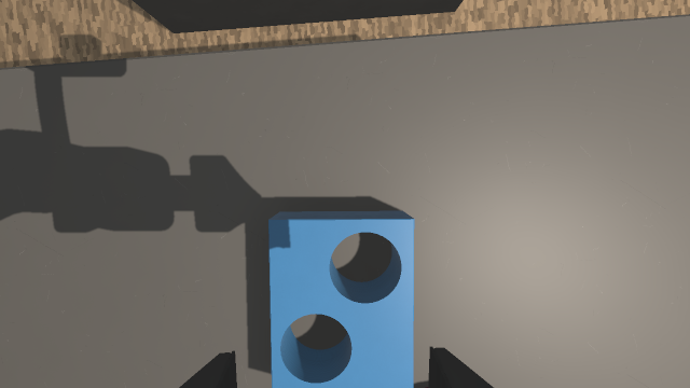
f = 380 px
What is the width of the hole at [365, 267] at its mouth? 0.046 metres
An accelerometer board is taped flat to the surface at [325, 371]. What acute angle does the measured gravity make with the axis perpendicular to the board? 90°
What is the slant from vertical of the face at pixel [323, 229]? 90°
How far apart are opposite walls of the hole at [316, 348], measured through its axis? 0.046 metres
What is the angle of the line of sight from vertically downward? 4°
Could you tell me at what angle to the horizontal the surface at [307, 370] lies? 90°
